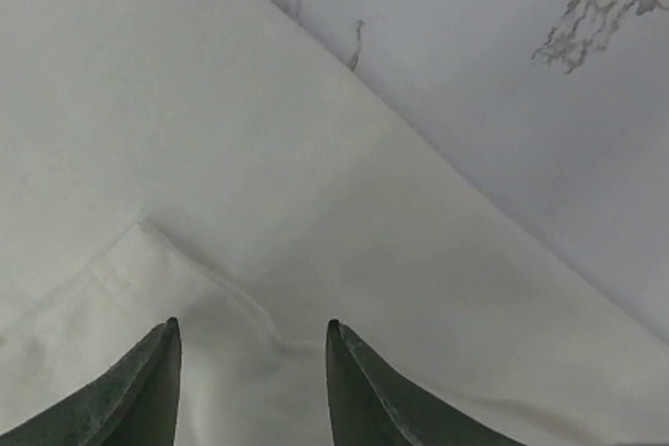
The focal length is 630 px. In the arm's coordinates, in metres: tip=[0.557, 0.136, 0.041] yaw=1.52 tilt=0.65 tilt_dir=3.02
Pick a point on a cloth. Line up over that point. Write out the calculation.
Cloth: at (70, 78)
Going straight down, the gripper lands at: (248, 316)
Offset right in the picture ≈ -0.043 m
Offset up in the picture ≈ 0.062 m
Picture right, in the arm's axes = (cos(yaw), sin(yaw)) = (cos(1.52), sin(1.52)) = (0.051, 0.999)
Picture up, in the arm's axes = (-sin(yaw), cos(yaw)) = (-0.999, 0.051)
Move = offset right × picture right + offset up × picture up = -0.043 × (0.051, 0.999) + 0.062 × (-0.999, 0.051) = (-0.064, -0.040) m
Target = tip + move = (0.557, 0.136) + (-0.064, -0.040) = (0.493, 0.096) m
Distance to move = √((-0.064)² + (-0.040)²) = 0.075 m
Lined up already (within 0.02 m)? 0.075 ≥ 0.02, so no
